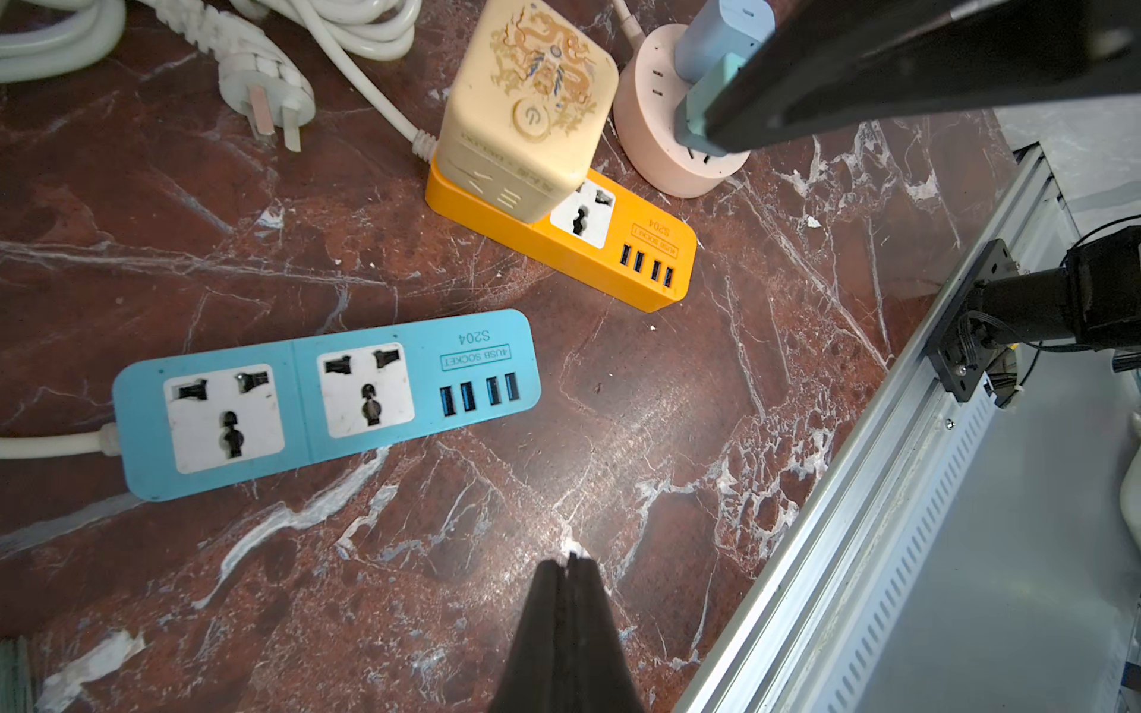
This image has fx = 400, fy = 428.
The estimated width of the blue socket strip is 1.9 inches.
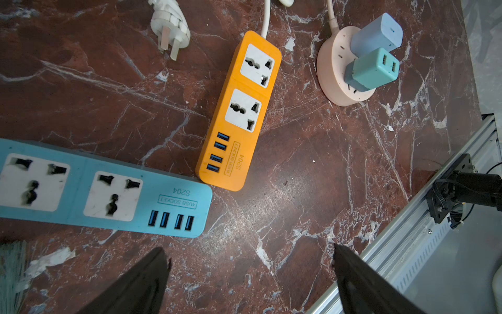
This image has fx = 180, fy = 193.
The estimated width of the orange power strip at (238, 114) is 2.0 inches.
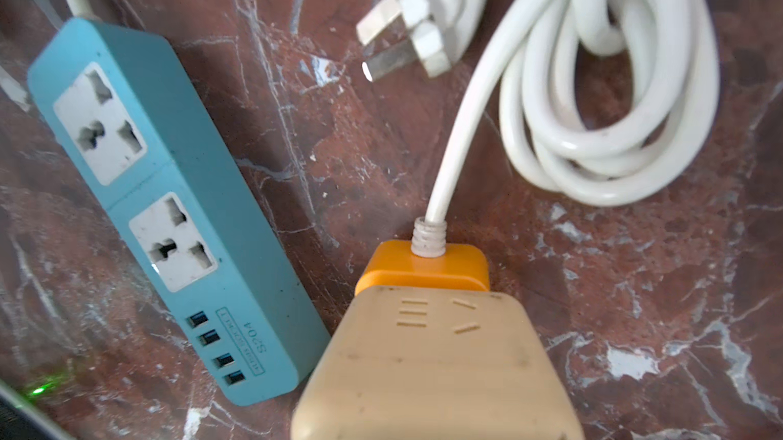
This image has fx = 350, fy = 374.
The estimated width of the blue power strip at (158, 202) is 2.2 inches.
